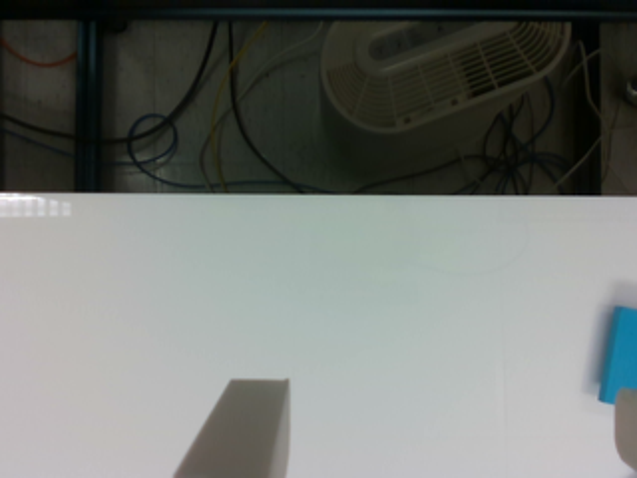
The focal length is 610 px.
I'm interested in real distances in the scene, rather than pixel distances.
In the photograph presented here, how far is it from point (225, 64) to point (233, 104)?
99mm

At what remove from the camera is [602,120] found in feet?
4.533

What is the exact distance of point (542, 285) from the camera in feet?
1.460

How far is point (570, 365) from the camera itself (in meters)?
0.443

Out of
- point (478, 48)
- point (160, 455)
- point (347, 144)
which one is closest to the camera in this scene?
point (160, 455)

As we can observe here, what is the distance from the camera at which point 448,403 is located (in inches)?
17.44

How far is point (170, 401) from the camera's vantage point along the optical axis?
0.444 meters

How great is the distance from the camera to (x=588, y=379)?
0.443 m

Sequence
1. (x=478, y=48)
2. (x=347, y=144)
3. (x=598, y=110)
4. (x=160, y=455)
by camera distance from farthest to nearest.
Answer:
1. (x=598, y=110)
2. (x=347, y=144)
3. (x=478, y=48)
4. (x=160, y=455)

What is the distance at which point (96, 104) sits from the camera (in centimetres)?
141.3

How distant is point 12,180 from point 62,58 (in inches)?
12.10

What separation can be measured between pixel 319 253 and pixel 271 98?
1.038 meters

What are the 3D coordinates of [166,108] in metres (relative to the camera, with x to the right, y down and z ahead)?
(-0.359, -0.303, 1.433)

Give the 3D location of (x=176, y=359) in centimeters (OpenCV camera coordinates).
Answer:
(-10.4, 8.8, 44.5)

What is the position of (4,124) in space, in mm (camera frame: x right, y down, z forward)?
(-737, -266, 1442)

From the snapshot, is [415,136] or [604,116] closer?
[415,136]

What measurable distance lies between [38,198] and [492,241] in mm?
332

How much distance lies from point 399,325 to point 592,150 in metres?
1.111

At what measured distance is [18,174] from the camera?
4.720 feet

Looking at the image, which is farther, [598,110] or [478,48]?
[598,110]

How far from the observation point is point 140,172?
1.429 metres

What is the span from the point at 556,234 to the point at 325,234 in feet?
0.550

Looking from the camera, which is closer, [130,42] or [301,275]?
[301,275]
